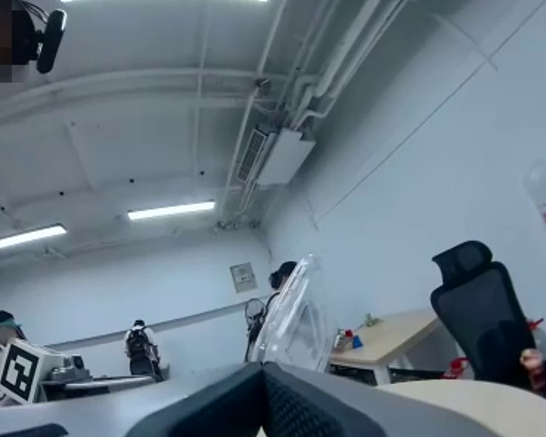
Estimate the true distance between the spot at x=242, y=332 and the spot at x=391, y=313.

9.3 ft

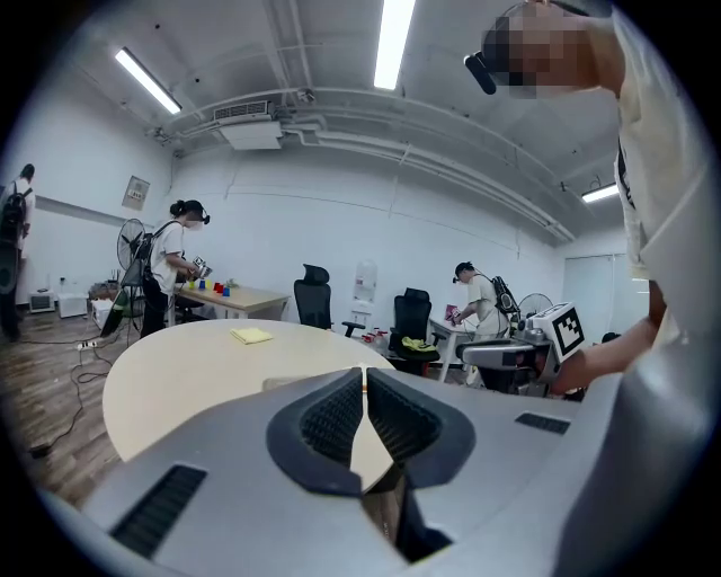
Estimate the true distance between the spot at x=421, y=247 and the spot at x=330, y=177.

5.4 ft

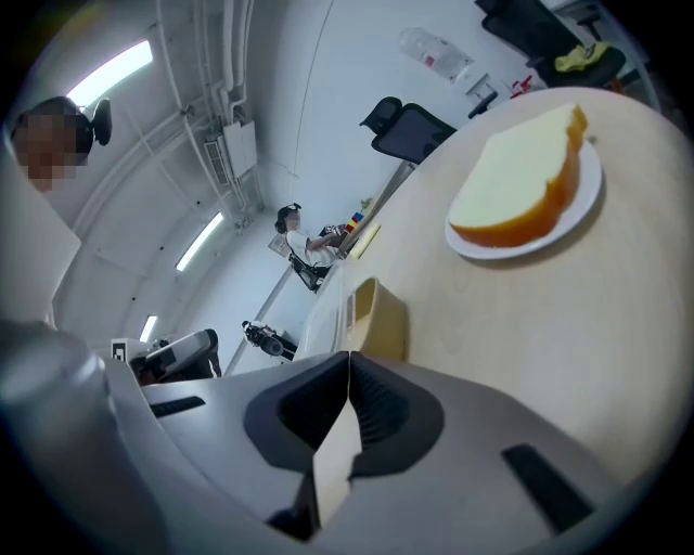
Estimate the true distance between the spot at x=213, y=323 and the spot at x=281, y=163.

12.6 ft

